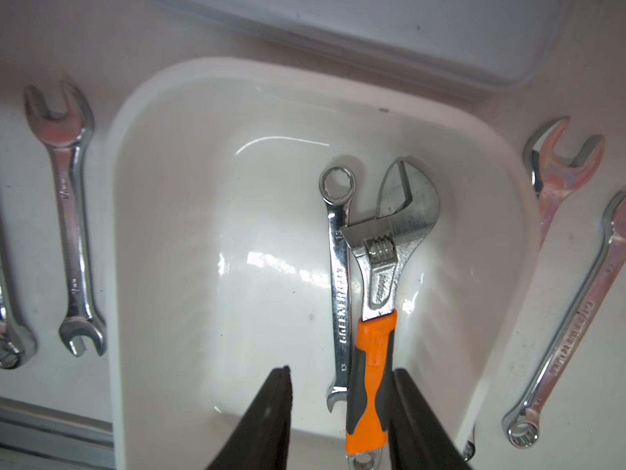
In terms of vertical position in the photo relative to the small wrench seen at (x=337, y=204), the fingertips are further down.
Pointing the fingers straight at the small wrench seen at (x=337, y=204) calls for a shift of 0.007 m left and 0.030 m up.
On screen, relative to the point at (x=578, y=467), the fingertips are higher.
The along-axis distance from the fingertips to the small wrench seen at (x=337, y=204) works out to 0.092 m.
